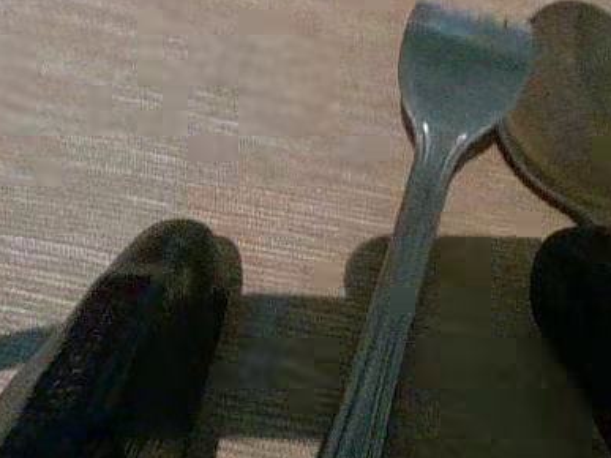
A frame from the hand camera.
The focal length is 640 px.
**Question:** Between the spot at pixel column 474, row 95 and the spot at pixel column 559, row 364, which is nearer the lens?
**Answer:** the spot at pixel column 559, row 364

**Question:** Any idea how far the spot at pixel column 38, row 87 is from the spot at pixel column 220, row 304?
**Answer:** 66 mm

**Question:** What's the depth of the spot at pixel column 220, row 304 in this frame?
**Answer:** 101 mm

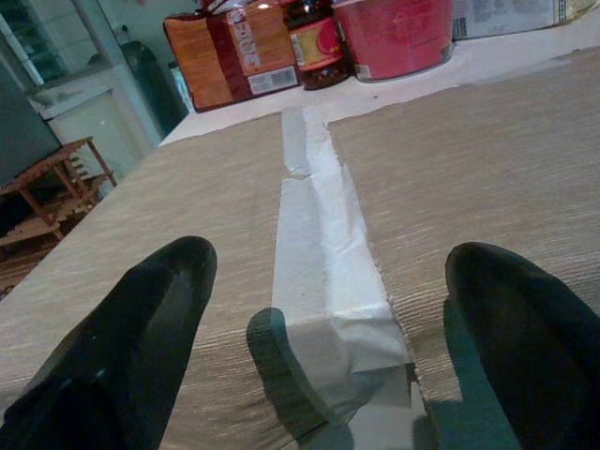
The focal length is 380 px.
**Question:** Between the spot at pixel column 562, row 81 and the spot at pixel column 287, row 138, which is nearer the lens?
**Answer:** the spot at pixel column 562, row 81

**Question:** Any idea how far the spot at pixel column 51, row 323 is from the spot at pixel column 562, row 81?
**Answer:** 341 mm

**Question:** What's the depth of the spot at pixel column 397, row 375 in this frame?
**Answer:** 147 mm

